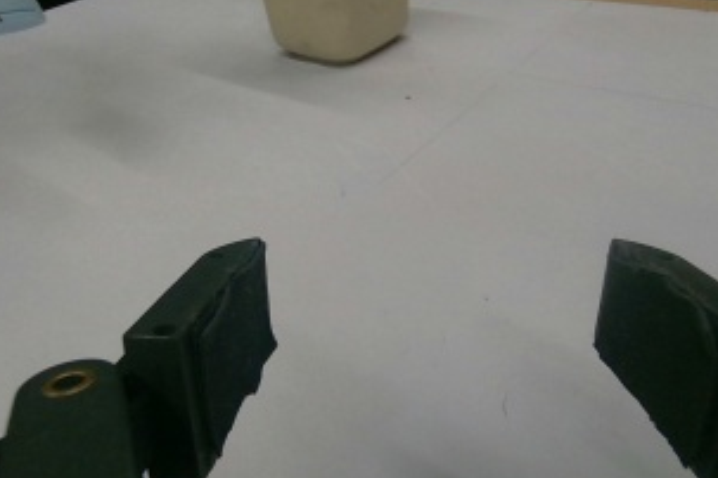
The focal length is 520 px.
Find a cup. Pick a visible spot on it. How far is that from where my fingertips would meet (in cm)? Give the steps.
Where the fingertips would meet: at (432, 299), depth ≈ 11.2 cm
Cup: at (335, 15), depth ≈ 31.6 cm
Ahead = object depth - fingertip depth = 31.6 - 11.2 = 20.4 cm
Right of the fingertips ≈ -4.3 cm
Down from the fingertips ≈ -16.1 cm
Straight-line distance = sqrt(ahead^2 + right^2 + down^2) = sqrt(20.4^2 + (-4.3)^2 + (-16.1)^2) = 26.3 cm
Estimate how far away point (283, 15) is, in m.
0.336
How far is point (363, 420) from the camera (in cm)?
15.1
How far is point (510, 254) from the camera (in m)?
0.197
